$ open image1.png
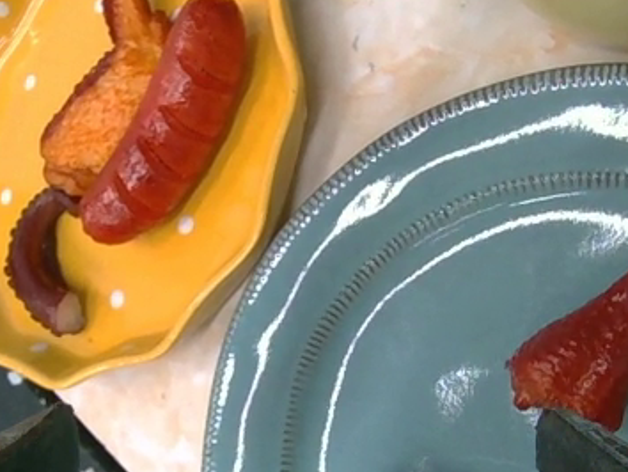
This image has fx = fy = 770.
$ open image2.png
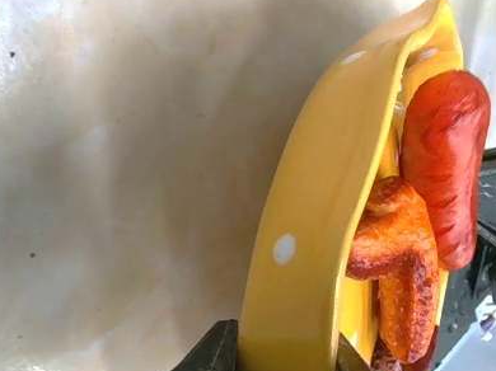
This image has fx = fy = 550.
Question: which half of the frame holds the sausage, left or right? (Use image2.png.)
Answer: Right.

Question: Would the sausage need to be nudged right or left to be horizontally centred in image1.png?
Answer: Right.

